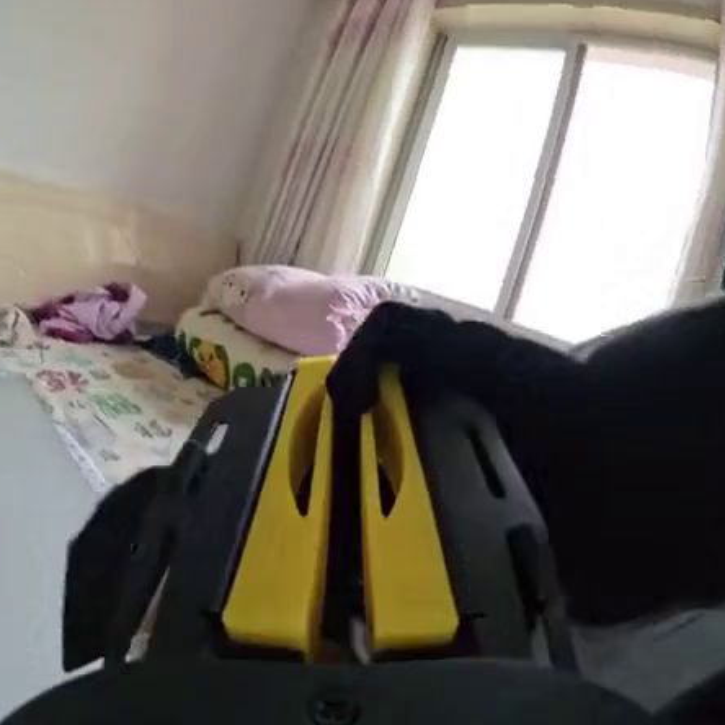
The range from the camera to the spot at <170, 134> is 2.07 m.
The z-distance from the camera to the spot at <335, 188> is 2.13 m.
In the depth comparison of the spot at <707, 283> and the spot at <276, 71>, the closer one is the spot at <707, 283>.
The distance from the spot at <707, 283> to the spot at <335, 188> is 1.65 m.
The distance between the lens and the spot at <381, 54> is 2.01 m.
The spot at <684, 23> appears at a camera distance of 1.39 m.
